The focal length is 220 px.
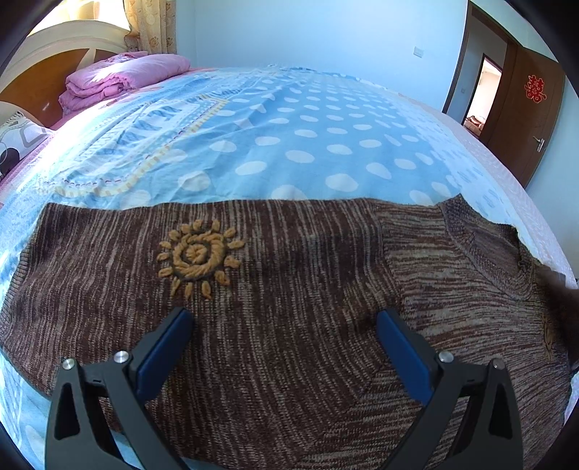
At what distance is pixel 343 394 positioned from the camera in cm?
8.6

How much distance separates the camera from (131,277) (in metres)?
0.11

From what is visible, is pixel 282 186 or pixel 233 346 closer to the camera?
pixel 233 346

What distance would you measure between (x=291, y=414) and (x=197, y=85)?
669mm

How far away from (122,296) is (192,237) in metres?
0.06

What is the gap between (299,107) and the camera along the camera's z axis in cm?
33.9

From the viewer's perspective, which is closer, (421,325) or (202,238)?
(421,325)

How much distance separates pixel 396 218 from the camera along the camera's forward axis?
149mm

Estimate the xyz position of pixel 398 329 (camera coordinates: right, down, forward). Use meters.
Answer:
(0.052, 0.037, 0.084)

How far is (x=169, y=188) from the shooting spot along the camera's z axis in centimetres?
16.8

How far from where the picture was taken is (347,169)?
0.21m

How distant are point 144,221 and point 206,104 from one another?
0.966 ft

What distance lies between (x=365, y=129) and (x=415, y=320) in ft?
0.99

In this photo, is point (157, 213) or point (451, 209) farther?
point (451, 209)

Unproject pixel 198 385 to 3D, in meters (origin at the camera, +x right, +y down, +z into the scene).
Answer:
(-0.039, 0.065, 0.083)

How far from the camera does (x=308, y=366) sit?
95 millimetres

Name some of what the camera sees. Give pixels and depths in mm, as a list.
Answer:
- sweater [290, 308]: 114 mm

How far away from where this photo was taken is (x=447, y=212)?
16.5cm
